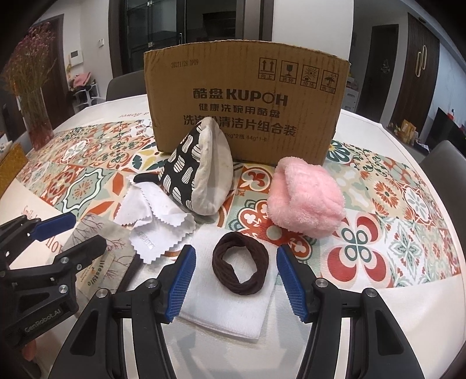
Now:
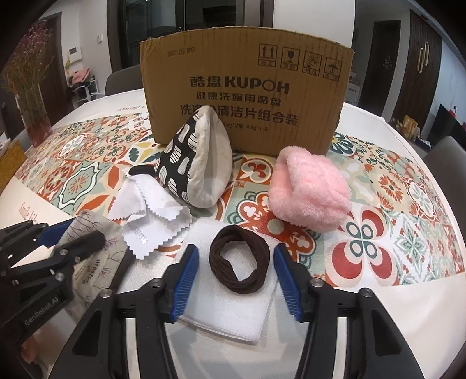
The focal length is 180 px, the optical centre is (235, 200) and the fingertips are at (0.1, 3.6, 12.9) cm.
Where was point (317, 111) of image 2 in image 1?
[314, 122]
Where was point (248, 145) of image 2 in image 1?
[248, 154]
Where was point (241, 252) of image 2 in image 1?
[242, 257]
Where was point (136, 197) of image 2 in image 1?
[142, 204]
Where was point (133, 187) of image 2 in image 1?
[138, 194]
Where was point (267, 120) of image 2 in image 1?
[266, 131]
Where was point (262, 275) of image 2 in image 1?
[261, 278]
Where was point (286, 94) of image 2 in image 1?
[285, 106]
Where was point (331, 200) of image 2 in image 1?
[325, 208]
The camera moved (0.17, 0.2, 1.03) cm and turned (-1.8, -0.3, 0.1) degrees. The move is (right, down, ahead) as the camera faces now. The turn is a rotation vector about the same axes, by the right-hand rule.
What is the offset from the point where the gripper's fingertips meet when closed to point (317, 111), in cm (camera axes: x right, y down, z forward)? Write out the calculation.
Same point in image 1: (314, 122)
Lens distortion: too large to triangulate
Depth by eye ≈ 15.7 cm
Right of the camera ≈ 8.5 cm
Down from the camera ≈ -9.3 cm
From the fingertips = (right, down, depth) - fingertips = (8.5, -9.3, 15.7) - (0.1, 3.6, 12.9) = (8.4, -12.9, 2.8) cm
If I closed now, would that point be between the fingertips? no
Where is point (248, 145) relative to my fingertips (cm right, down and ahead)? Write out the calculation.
Same point in image 1: (248, 154)
Lens distortion: small
Corrected for the turn = (248, 154) rotated by (1.8, 0.3, -0.1) degrees = (249, 148)
Disparity in y = 148 - 145 = 3 px, too small to triangulate
Depth by eye ≈ 21.0 cm
Right of the camera ≈ 1.6 cm
Down from the camera ≈ -6.7 cm
From the fingertips = (right, down, depth) - fingertips = (1.6, -6.7, 21.0) - (0.1, 3.6, 12.9) = (1.5, -10.3, 8.1) cm
If I closed now, would that point be between the fingertips? no
